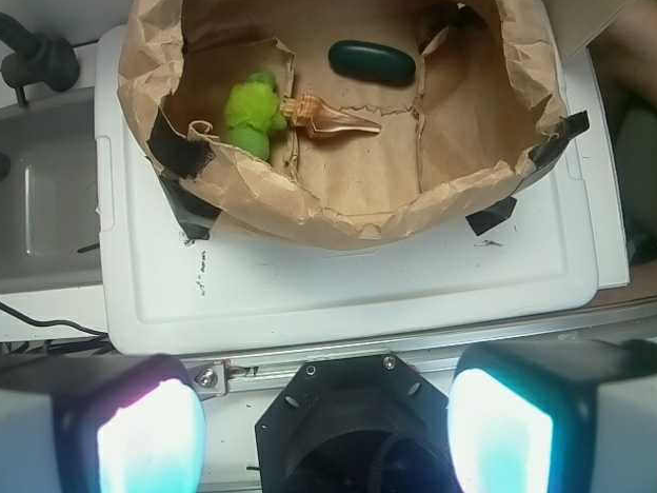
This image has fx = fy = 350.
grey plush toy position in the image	Can't see any grey plush toy.
the green animal range from camera	25.2 cm.
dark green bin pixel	No dark green bin visible.
